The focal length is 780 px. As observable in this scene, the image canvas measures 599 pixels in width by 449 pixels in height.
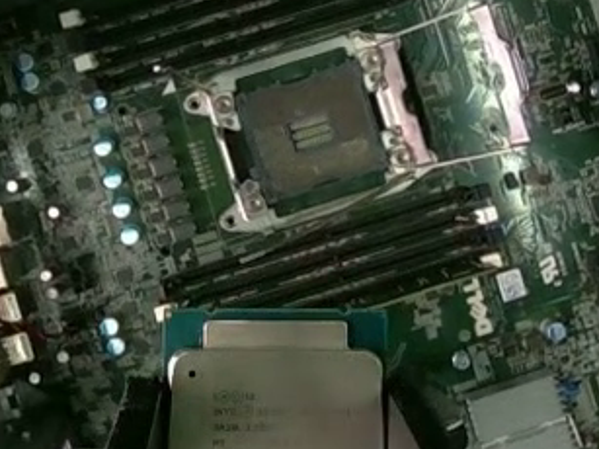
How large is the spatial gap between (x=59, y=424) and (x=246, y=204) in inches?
4.96

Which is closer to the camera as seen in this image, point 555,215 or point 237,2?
point 237,2

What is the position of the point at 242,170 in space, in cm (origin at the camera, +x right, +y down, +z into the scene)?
(-2.6, -2.5, 34.9)

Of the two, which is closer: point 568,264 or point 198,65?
point 198,65

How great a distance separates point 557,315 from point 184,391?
26.5 cm

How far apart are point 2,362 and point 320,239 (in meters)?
0.149

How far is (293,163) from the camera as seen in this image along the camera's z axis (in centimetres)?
35.0

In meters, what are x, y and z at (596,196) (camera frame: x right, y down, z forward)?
(0.136, -0.014, 0.370)

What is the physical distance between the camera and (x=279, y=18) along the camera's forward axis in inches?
13.56

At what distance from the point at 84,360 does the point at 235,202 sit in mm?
99

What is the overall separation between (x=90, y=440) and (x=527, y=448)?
0.196m

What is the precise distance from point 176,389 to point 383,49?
23.1 centimetres

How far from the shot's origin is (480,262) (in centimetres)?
35.1

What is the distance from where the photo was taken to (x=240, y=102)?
1.131 feet

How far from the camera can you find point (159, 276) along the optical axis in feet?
1.151

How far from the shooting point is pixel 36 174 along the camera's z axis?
0.341 meters

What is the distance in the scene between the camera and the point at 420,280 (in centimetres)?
35.3

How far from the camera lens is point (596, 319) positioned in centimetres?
37.7

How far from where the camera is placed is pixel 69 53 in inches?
13.15

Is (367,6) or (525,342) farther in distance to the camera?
(525,342)

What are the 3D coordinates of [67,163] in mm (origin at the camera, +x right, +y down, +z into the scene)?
(-105, -28, 342)
